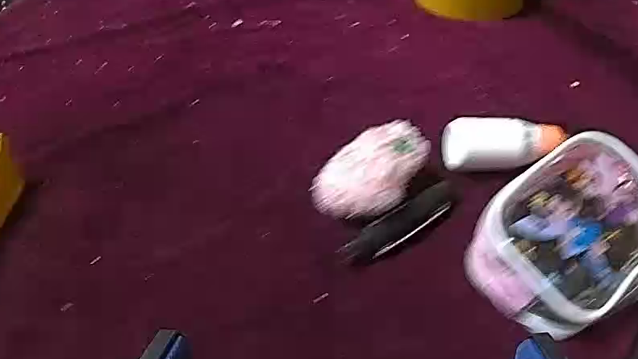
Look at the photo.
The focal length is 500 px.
If the small white bottle near (474, 144) must end up exactly halfway across the photo, which way does it travel, right or left?
1) right 2) left
2) left
If the column index for the small white bottle near (474, 144) were accidentally copied from the pink pompom near (367, 176), would it be too small or too large, with columns numbered left to right?
1) too small 2) too large
1) too small
